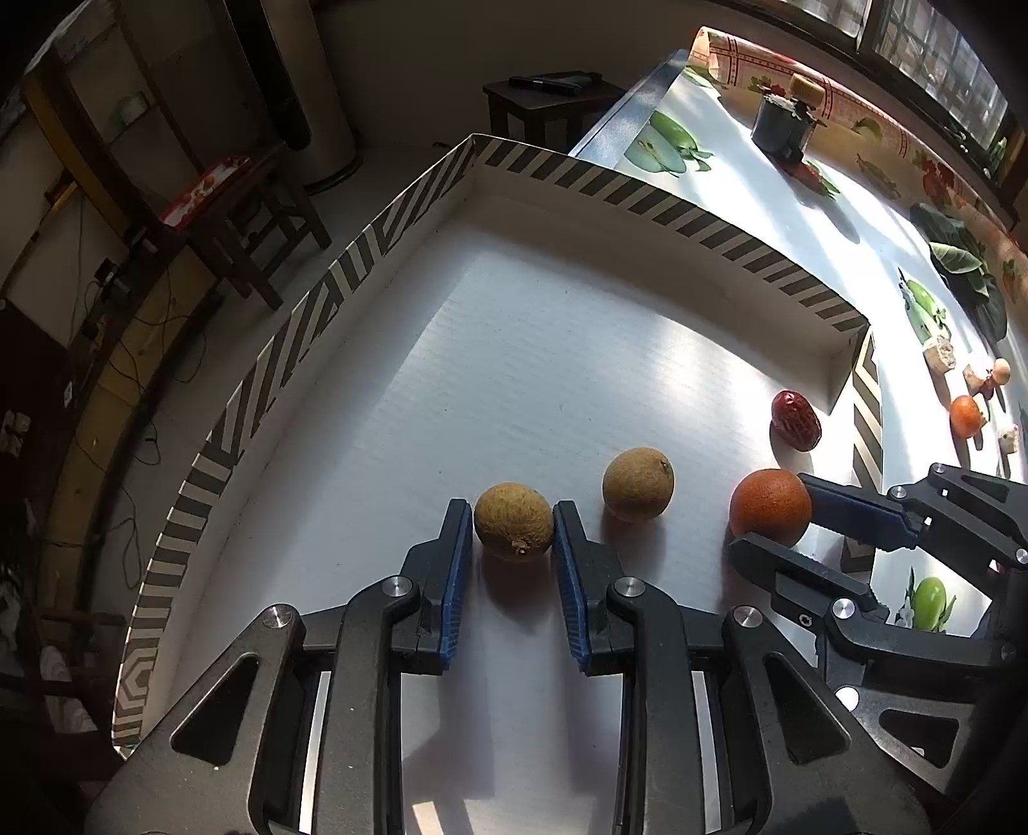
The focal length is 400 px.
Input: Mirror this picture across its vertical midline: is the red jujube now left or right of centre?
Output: left
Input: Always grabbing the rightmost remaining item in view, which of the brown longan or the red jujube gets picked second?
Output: the brown longan
